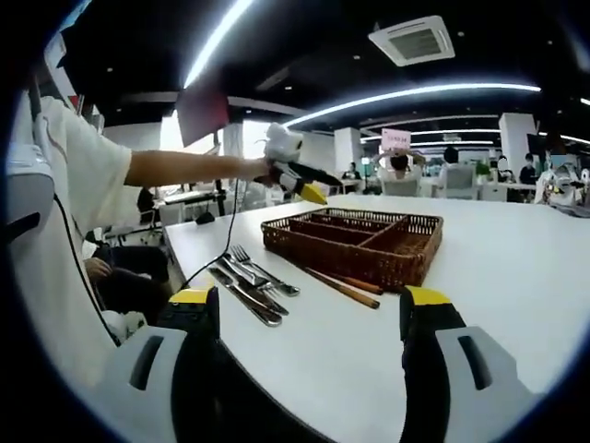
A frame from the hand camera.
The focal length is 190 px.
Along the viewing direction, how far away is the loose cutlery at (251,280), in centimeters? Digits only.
27.9
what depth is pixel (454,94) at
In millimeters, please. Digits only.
2612
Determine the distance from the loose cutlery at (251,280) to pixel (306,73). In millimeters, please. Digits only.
3685
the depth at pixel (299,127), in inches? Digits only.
228.5
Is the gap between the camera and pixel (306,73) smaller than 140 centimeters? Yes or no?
no
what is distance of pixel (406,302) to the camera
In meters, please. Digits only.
0.092
